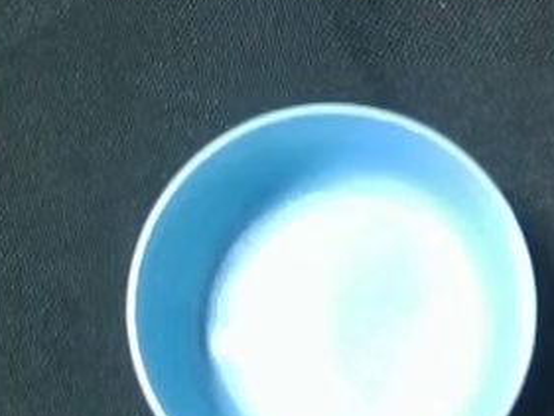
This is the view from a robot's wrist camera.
From the camera, how far is the spot at (16, 211) in cm?
Approximately 40.0 cm
Work out how far the blue bowl at (332, 308) is from the camera's viewpoint. Give it in cm.
Approximately 38.3 cm
Would you say the spot at (152, 30) lies more than 17 cm from where the camera is? (Y/N)
Y
